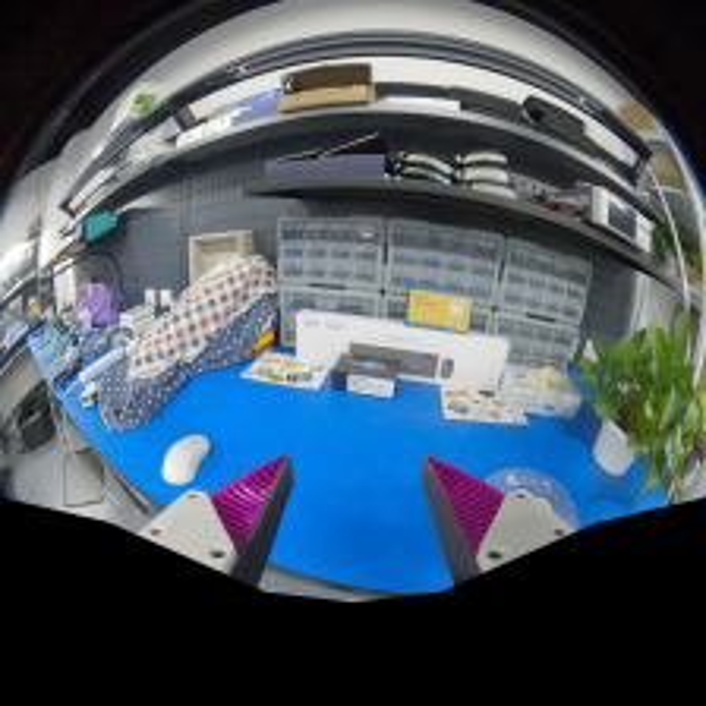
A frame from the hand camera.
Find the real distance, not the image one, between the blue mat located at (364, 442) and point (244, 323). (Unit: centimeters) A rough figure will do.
~45 cm
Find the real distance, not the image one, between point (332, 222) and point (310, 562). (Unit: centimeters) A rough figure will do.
~68 cm
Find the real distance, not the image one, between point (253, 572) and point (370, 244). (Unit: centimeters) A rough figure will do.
~66 cm
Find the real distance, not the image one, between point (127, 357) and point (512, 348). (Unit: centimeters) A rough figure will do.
~118 cm
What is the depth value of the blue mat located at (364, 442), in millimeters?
The camera is 475 mm from the blue mat located at (364, 442).
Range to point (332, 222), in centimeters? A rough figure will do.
Point (332, 222) sits about 62 cm away.
